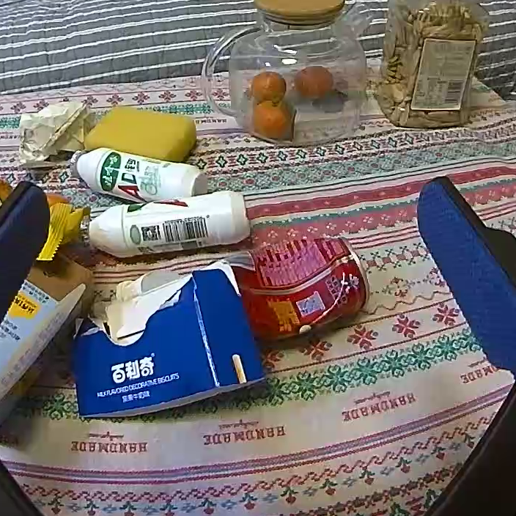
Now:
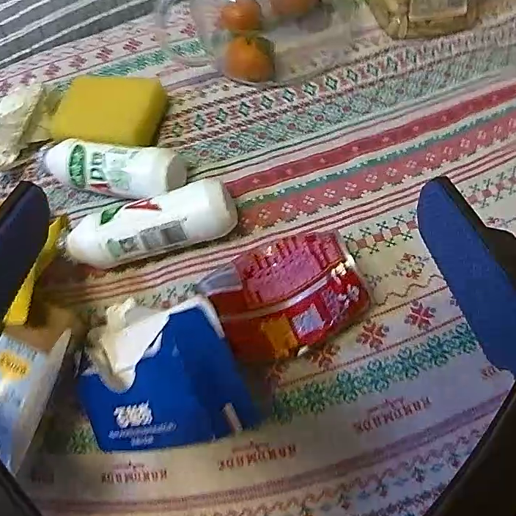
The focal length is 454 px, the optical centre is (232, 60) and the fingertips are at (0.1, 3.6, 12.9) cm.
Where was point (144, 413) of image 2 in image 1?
[145, 366]
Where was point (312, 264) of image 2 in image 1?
[319, 258]
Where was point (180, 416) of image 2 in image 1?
[185, 367]
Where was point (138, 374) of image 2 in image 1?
[147, 329]
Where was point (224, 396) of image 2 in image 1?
[234, 347]
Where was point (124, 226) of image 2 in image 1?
[150, 216]
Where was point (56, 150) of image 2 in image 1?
[89, 155]
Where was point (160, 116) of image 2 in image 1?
[188, 149]
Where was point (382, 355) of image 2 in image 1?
[370, 354]
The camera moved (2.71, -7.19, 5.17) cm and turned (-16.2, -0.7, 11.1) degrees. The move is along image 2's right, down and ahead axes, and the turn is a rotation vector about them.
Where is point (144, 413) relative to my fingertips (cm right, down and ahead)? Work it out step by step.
In image 1: (145, 366)
Lens distortion: too large to triangulate
Estimated depth: about 16.6 cm
Right of the camera: about -4.3 cm
Down from the camera: about 17.0 cm
Offset = (right, down, depth) - fingertips = (-4.3, 17.0, 16.6) - (0.1, 3.6, 12.9) = (-4.4, 13.4, 3.7) cm
Between the fingers? no
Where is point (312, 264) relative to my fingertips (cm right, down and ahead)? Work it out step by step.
In image 1: (319, 258)
Lens distortion: large, but it mostly cancels out here
With the camera's turn undone = (319, 258) rotated by (16.2, 0.7, -11.1) degrees = (341, 101)
Disparity in y = 101 - 264 = -163 px
Pixels from centre = 101 - 60 = 41 px
Depth = (focal length * move down - pixels from centre * move ahead) / disparity = (454 * (-7.19) - 41 * 5.17) / (-163) = (-3264.26 - 211.97) / (-163) = -3476.23 / (-163) = 21.3 cm
Right of the camera: about 4.1 cm
Down from the camera: about 10.5 cm
Offset = (right, down, depth) - fingertips = (4.1, 10.5, 21.3) - (0.1, 3.6, 12.9) = (4.0, 6.9, 8.4) cm
Between the fingers? no
